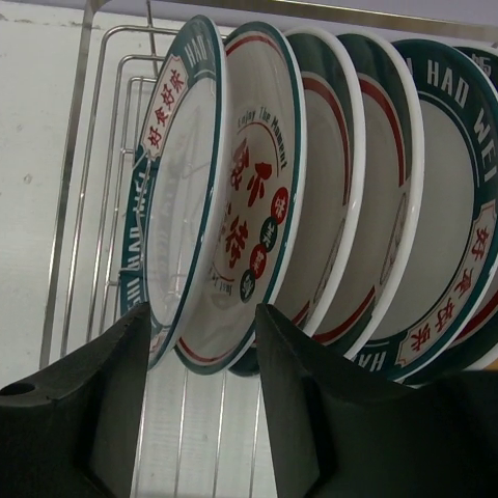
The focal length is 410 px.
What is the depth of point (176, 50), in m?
0.251
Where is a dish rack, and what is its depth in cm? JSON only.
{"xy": [202, 446], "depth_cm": 33.5}
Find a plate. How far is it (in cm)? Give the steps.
Location: (467, 196)
Edges: (423, 365), (462, 54)
Span in the image = sqrt((462 - 423)**2 + (365 - 54)**2) = 313 px
Physical span ~ 14.1 cm
Distance = focal length * physical span / span in the image = 410 * 14.1 / 313 = 18.5 cm
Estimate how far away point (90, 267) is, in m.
0.344
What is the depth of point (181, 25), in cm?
36.4
